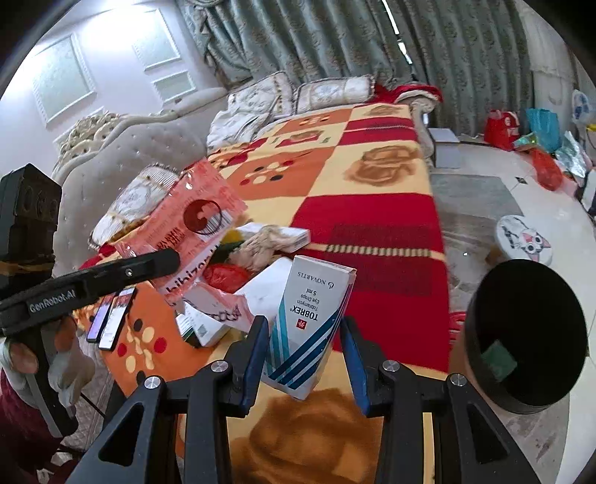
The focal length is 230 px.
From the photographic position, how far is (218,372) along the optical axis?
0.238 ft

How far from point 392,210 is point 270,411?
30.9 cm

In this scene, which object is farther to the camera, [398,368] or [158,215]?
[158,215]

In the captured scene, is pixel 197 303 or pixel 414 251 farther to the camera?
pixel 414 251

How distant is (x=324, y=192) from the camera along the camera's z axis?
0.413 metres

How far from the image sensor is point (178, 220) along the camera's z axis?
137 mm

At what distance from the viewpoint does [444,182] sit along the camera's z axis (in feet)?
3.524

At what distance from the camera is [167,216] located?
0.135 meters

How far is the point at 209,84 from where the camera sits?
1.697 metres

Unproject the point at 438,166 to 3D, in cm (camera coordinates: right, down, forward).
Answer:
(89.1, -63.2, 118.9)

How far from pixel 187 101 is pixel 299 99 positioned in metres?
1.003

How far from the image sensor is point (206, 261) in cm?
15.2

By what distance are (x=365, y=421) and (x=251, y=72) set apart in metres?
2.464

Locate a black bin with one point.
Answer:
(529, 335)

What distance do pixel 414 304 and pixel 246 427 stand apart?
0.694 feet

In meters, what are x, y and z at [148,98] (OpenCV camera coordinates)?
(-1.248, -1.375, 1.201)

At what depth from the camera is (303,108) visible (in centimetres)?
149.6

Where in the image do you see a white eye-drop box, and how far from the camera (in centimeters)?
(311,328), 10.3 centimeters

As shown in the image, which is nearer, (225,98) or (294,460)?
(294,460)
